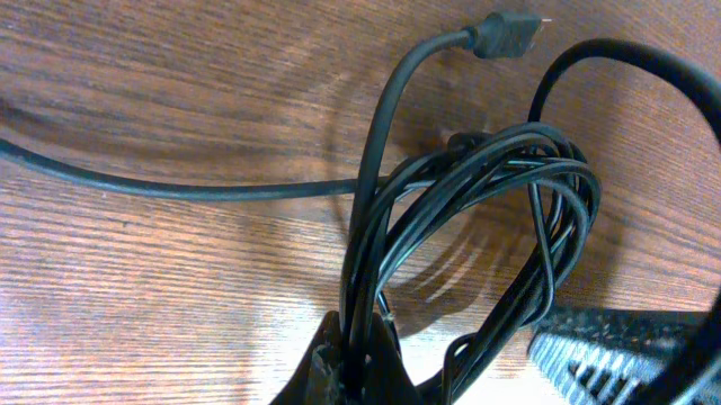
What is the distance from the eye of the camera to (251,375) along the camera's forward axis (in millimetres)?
130

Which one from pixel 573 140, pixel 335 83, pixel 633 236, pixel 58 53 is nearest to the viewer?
pixel 58 53

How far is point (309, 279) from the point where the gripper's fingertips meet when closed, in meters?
0.040

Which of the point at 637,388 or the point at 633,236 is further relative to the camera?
the point at 633,236

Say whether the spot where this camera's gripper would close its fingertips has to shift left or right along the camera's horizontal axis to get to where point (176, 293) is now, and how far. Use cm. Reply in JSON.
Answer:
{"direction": "left", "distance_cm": 5.7}

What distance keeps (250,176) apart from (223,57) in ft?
0.116

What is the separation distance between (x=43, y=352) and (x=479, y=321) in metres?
0.159

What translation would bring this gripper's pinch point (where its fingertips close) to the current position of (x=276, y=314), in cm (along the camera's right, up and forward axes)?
(-2.9, -0.5, 3.3)

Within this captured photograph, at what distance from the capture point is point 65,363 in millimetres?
106

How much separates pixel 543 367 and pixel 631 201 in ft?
0.335

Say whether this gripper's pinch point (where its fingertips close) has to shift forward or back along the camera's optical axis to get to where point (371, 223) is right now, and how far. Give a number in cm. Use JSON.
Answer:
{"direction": "back", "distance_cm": 1.7}

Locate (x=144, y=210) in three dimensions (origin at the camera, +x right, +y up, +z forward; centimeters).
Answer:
(-6.3, -0.2, 10.6)

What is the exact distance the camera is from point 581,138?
16.7 centimetres

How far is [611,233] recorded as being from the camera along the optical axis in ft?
0.624

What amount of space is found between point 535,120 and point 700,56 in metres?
0.118

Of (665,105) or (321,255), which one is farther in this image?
(665,105)

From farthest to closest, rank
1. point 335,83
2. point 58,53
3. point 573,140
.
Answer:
point 573,140, point 335,83, point 58,53

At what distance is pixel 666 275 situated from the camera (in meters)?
0.219

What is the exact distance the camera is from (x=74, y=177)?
0.319ft

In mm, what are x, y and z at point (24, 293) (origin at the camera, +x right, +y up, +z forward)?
(-92, -25, 99)

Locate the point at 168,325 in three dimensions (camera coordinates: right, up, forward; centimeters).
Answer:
(-6.1, -3.9, 11.5)

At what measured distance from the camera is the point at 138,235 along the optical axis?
0.350 ft

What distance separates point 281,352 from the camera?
0.434 feet

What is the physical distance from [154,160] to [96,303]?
0.150 feet

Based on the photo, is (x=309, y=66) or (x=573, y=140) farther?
(x=573, y=140)

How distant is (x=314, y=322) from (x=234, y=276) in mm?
35

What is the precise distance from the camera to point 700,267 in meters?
0.232
